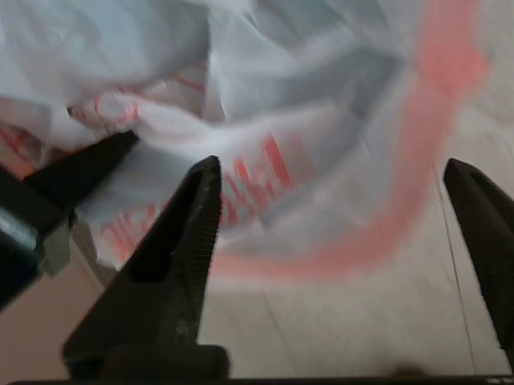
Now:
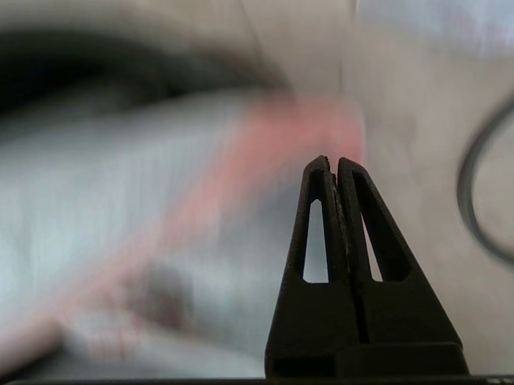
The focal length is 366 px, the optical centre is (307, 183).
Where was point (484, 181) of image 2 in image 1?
out of view
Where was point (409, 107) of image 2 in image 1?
out of view
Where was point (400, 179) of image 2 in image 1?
out of view
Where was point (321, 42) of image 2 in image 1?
[477, 22]
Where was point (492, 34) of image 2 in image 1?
out of view
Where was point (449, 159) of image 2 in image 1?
out of view
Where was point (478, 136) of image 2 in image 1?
out of view
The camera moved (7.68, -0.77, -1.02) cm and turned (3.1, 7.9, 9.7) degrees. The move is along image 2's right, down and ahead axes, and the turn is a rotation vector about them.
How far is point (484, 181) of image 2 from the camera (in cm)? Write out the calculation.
Same point in image 1: out of view, so can't triangulate
Estimated depth ≈ 45.1 cm
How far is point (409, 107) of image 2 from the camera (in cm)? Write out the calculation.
Same point in image 1: out of view, so can't triangulate
Estimated depth ≈ 42.6 cm
